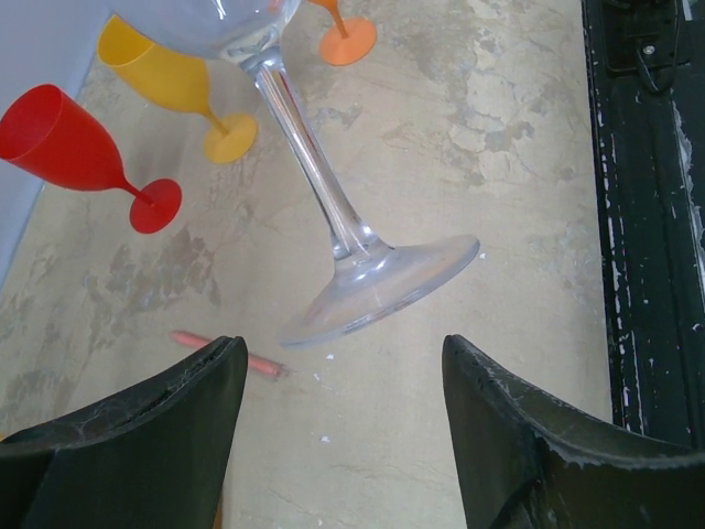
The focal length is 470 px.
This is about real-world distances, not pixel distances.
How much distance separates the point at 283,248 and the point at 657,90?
15.13 inches

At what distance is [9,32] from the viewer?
67.0 cm

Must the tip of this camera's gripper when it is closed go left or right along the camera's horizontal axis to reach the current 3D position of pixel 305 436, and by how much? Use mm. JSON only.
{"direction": "left", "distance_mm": 38}

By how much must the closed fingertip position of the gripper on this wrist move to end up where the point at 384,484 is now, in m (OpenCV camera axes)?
(0.029, 0.150, 0.227)

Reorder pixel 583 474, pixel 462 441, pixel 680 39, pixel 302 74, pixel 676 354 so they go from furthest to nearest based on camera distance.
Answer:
pixel 302 74
pixel 680 39
pixel 676 354
pixel 462 441
pixel 583 474

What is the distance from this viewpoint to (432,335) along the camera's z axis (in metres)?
0.410

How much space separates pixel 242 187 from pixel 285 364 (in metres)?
0.217

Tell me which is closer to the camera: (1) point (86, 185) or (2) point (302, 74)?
(1) point (86, 185)

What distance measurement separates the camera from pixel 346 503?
1.245 feet

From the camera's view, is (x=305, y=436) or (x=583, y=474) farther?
(x=305, y=436)

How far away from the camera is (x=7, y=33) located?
66.5 cm

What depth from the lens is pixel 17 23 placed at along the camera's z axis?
2.228 feet

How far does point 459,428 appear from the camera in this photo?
120 millimetres

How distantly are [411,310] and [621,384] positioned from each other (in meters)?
0.175

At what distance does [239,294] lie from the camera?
0.492m

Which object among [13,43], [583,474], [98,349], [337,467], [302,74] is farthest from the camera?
[13,43]

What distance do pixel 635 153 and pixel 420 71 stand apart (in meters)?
0.242

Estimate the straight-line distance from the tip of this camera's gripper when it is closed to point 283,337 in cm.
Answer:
31.1

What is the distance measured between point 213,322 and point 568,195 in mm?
365

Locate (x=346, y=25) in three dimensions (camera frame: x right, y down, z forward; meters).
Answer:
(-0.007, -0.298, 0.592)

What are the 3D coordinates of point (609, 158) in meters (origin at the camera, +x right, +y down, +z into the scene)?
(0.230, -0.095, 0.415)

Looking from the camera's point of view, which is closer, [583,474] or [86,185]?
[583,474]

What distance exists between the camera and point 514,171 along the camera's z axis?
17.48 inches

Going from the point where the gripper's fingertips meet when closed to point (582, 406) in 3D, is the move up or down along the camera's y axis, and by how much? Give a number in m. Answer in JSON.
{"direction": "down", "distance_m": 0.081}

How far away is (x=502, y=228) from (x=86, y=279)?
1.578 feet

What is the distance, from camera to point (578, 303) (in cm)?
38.0

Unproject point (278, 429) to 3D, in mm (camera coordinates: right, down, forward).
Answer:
(-66, 147, 423)
